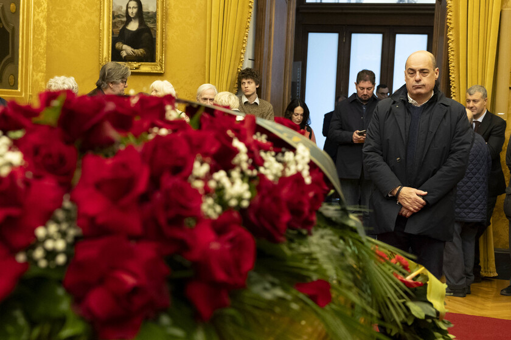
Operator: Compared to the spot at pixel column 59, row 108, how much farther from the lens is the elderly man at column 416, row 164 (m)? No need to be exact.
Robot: 2.5
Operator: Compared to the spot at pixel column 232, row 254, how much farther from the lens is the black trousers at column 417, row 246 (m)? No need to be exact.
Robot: 2.6
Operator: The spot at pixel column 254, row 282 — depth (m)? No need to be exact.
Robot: 2.1
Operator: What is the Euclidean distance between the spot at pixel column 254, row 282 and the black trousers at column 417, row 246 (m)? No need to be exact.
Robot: 2.7
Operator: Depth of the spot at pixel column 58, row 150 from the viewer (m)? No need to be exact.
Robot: 2.1
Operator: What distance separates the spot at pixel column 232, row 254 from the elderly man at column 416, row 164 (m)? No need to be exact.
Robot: 2.7
